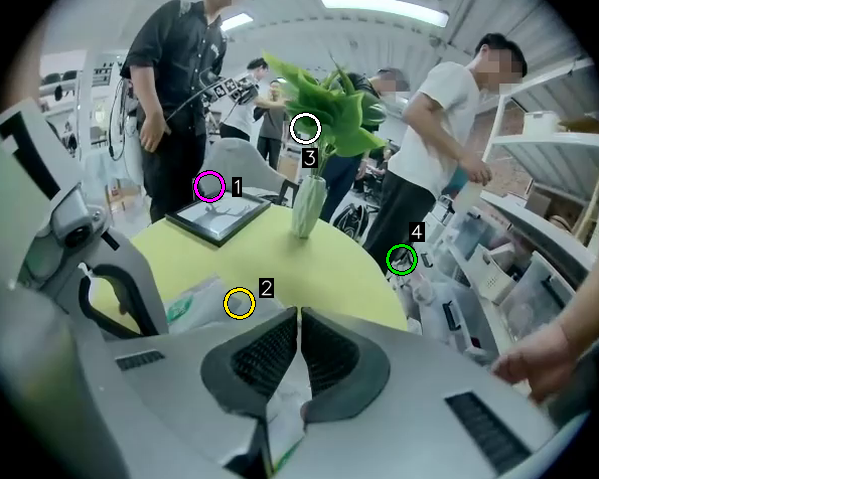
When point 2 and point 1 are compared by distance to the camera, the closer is point 2.
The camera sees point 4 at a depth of 1624 millimeters.
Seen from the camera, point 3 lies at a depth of 160 millimeters.
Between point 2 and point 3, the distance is 213 millimeters.
